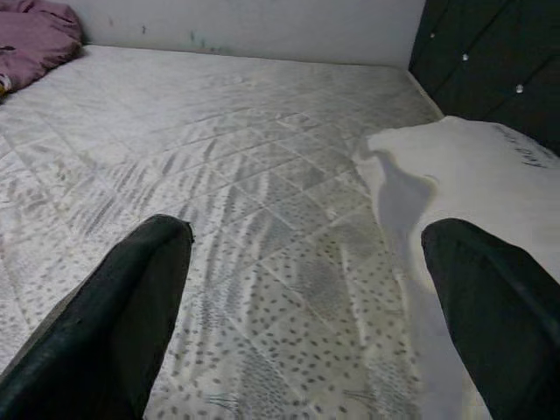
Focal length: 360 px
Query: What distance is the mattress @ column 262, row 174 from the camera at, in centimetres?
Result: Its depth is about 75cm.
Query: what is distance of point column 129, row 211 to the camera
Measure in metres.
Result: Looks like 0.63m.
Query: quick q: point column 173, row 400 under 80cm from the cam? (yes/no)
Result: yes
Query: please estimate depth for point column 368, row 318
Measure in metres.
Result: Somewhere near 0.50m.
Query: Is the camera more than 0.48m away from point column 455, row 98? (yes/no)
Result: yes
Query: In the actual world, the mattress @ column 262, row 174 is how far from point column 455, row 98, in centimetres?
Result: 63cm or so.
